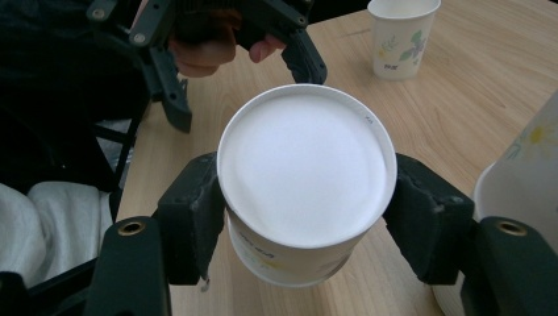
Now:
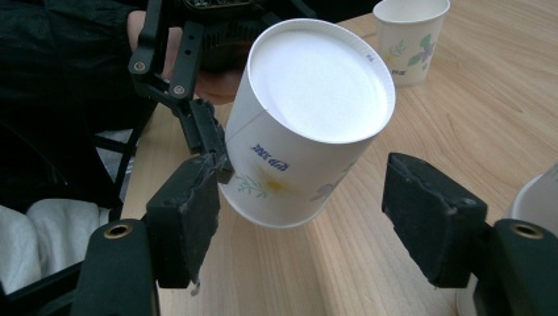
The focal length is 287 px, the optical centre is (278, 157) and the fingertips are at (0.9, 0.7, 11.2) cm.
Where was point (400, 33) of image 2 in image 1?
[393, 29]
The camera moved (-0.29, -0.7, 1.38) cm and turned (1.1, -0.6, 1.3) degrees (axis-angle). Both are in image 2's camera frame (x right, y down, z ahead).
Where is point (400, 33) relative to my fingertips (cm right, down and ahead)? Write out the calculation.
Same point in image 1: (393, 29)
Lens distortion: small
With the camera's turn undone = (393, 29) rotated by (-1.1, 0.6, -1.3) degrees = (393, 32)
Disparity in x = 393 - 400 = -7 px, too small to triangulate
Estimated depth ≈ 28.5 cm
Right of the camera ≈ 12.3 cm
Down from the camera ≈ -12.4 cm
From the fingertips = (right, down, depth) - fingertips = (12.3, -12.4, 28.5) - (0.9, 0.7, 11.2) = (11.4, -13.1, 17.3) cm
Between the fingers? no
